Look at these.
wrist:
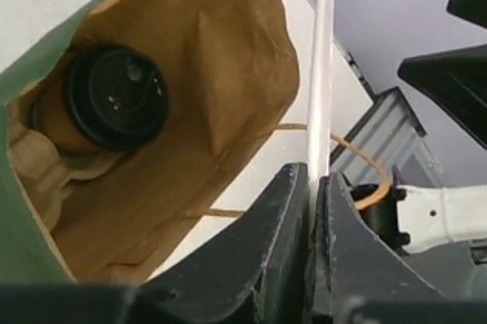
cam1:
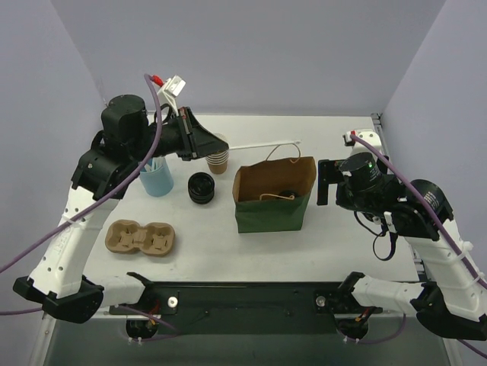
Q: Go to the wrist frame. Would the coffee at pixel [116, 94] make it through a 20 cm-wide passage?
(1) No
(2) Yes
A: 2
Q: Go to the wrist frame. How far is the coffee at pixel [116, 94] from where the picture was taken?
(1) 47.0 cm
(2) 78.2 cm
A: 1
